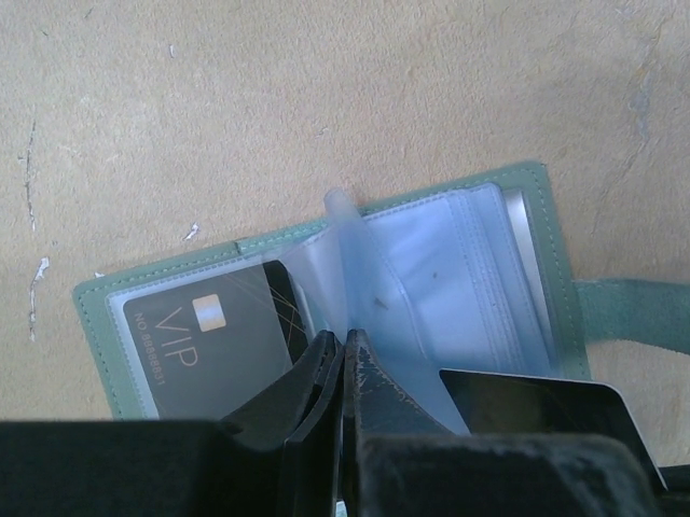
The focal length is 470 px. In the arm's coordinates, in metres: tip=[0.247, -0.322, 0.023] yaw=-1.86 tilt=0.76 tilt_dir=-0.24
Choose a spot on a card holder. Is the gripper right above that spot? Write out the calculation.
Card holder: pixel (433, 268)
Where the gripper would land: (347, 333)
Error right in the picture ≈ 0.028 m
Error up in the picture ≈ 0.023 m
Picture right, in the arm's axes = (cos(yaw), sin(yaw)) = (cos(-1.86), sin(-1.86)) = (-0.285, -0.958)
Picture up, in the arm's axes = (-sin(yaw), cos(yaw)) = (0.958, -0.285)
Move = error right × picture right + error up × picture up = 0.028 × (-0.285, -0.958) + 0.023 × (0.958, -0.285) = (0.014, -0.033) m
Goal = tip + move = (0.247, -0.322) + (0.014, -0.033) = (0.261, -0.355) m
Distance to move = √(0.014² + (-0.033)²) = 0.036 m
Lined up (within 0.02 m)? 0.036 ≥ 0.02, so no
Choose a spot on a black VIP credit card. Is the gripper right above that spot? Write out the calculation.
Black VIP credit card: pixel (218, 329)
Where the gripper would land: (347, 333)
Error right in the picture ≈ -0.043 m
Error up in the picture ≈ 0.002 m
Picture right, in the arm's axes = (cos(yaw), sin(yaw)) = (cos(-1.86), sin(-1.86)) = (-0.285, -0.958)
Picture up, in the arm's axes = (-sin(yaw), cos(yaw)) = (0.958, -0.285)
Move = error right × picture right + error up × picture up = -0.043 × (-0.285, -0.958) + 0.002 × (0.958, -0.285) = (0.014, 0.041) m
Goal = tip + move = (0.247, -0.322) + (0.014, 0.041) = (0.261, -0.281) m
Distance to move = √(0.014² + 0.041²) = 0.043 m
Lined up (within 0.02 m)? 0.043 ≥ 0.02, so no
